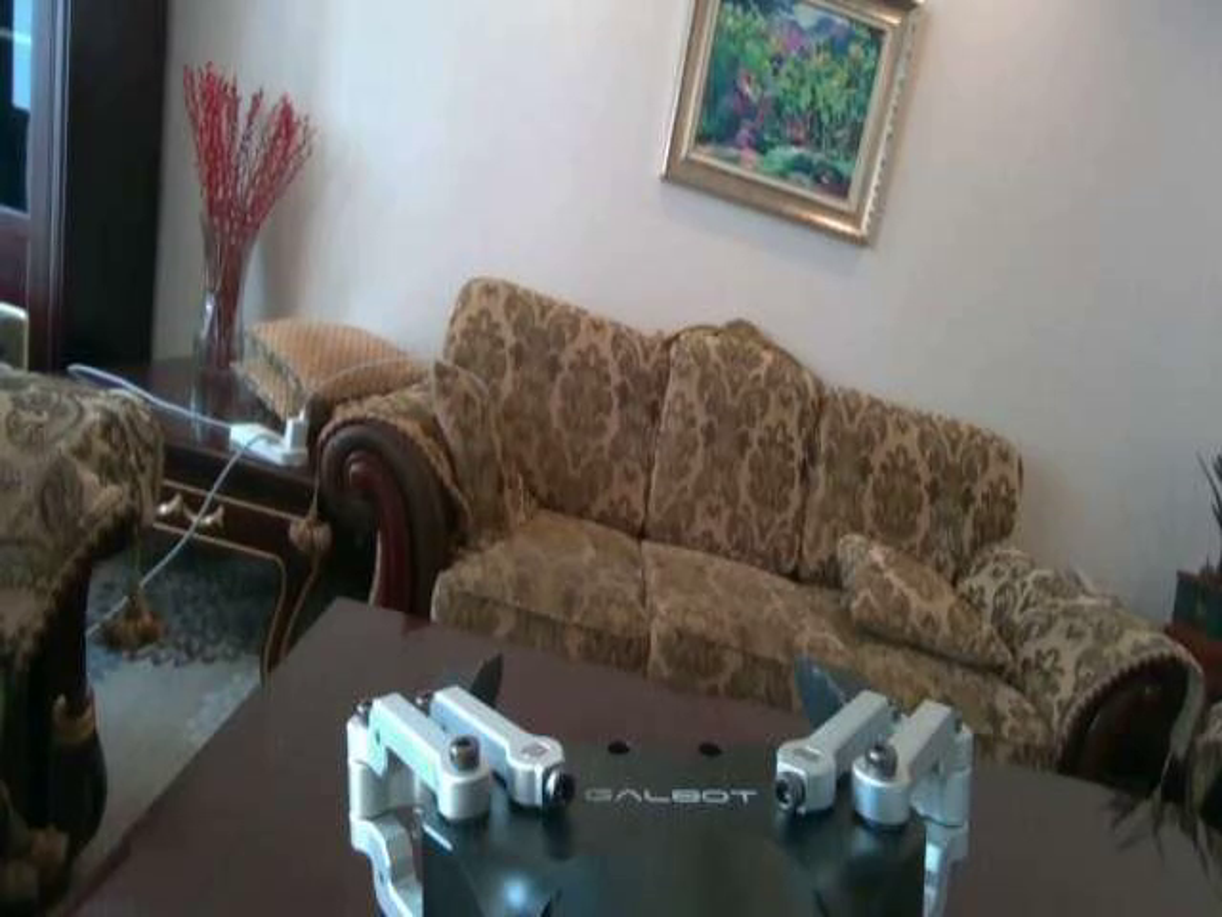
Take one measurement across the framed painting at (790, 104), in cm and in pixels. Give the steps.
Real span ≈ 79.2 cm
Edge pixels: (679, 84), (896, 123)
Span in the image = √((896 - 679)² + (123 - 84)²) = 220 px
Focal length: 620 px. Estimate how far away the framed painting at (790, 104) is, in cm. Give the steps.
Depth = focal length · real span / span in the image = 620 · 79.2 / 220 = 223.2 cm
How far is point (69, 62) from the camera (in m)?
1.803
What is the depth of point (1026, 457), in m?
2.426
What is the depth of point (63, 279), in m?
1.897
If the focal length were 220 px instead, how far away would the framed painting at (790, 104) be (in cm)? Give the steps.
Depth = focal length · real span / span in the image = 220 · 79.2 / 220 = 79.2 cm
